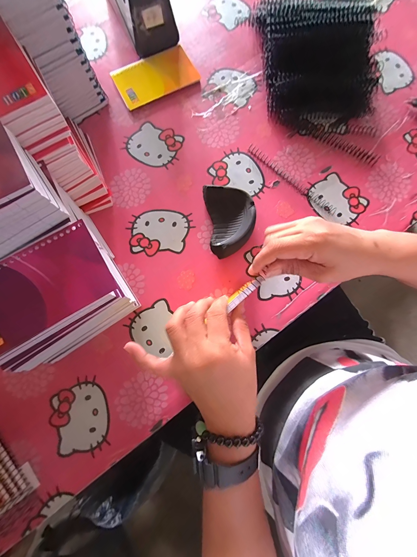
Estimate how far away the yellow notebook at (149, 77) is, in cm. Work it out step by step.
Opposite edges: (119, 92), (190, 61)
Real size ≈ 13.2 cm
Size in pixels = √((190 − 119)² + (92 − 61)²) = 77 px
Focal length ≈ 240 px
Distance from the camera = focal length × real size ÷ size in pixels = 240 × 13.2 ÷ 77 = 41.1 cm
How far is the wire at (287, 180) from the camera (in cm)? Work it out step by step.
Opposite edges: (248, 147), (333, 215)
Real size ≈ 16.4 cm
Size in pixels = √((333 − 248)² + (215 − 147)²) = 109 px
Distance from the camera = focal length × real size ÷ size in pixels = 240 × 16.4 ÷ 109 = 36.1 cm
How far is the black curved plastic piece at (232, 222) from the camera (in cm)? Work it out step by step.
Opposite edges: (222, 186), (222, 259)
Real size ≈ 10.3 cm
Size in pixels = 259 − 186 = 73 px
Distance from the camera = focal length × real size ÷ size in pixels = 240 × 10.3 ÷ 73 = 33.9 cm
